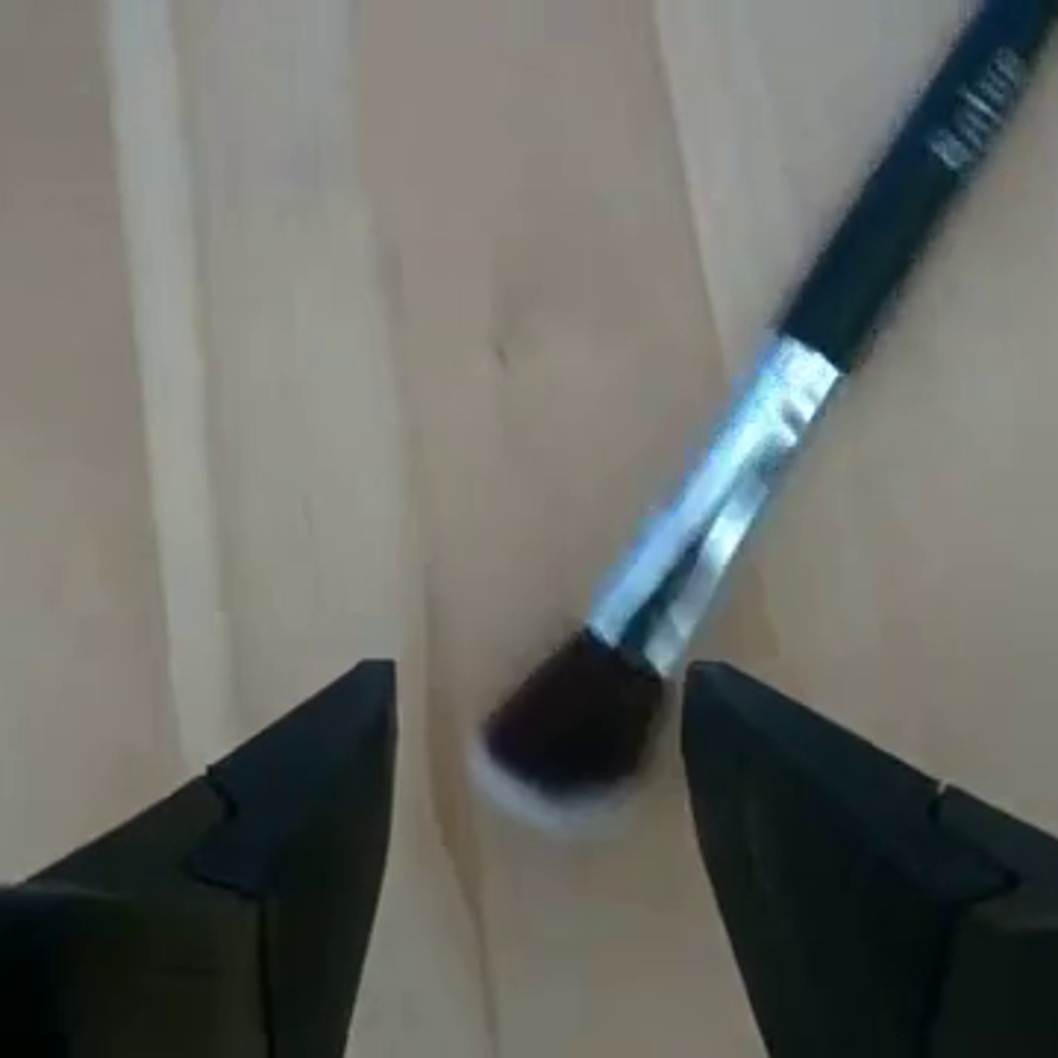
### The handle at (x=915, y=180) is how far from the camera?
5 in

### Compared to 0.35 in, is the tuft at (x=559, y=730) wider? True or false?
true

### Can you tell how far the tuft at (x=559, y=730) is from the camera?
5 in

